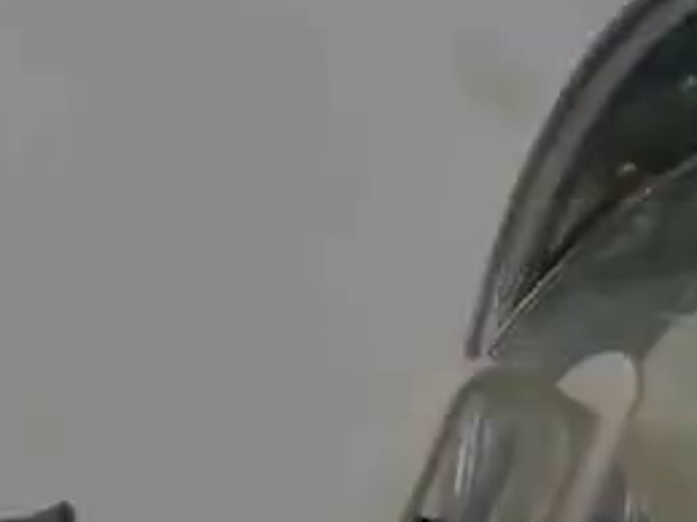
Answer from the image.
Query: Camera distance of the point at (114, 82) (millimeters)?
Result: The depth is 654 mm.
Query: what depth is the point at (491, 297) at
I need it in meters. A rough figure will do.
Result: Close to 0.33 m.
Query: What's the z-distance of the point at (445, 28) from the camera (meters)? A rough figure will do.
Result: It's roughly 0.71 m from the lens.
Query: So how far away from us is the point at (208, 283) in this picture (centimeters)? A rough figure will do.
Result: The point at (208, 283) sits about 61 cm away.
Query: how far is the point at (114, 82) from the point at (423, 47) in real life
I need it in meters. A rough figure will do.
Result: ~0.24 m
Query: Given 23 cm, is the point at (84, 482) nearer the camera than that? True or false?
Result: False.
